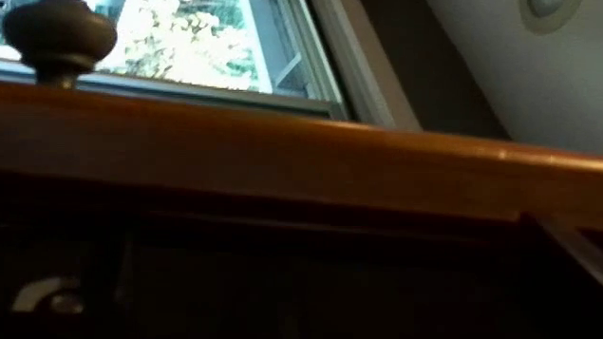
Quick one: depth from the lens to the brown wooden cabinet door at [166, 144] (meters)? Approximately 0.142 meters.
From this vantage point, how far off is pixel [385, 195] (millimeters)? That's 156 millimeters.
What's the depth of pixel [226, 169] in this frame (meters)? The depth is 0.146 meters.
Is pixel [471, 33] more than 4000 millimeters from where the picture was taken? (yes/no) No.
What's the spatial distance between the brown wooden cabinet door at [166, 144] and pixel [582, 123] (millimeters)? It comes to 1309 millimeters.
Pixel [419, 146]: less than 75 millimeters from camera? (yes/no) No.
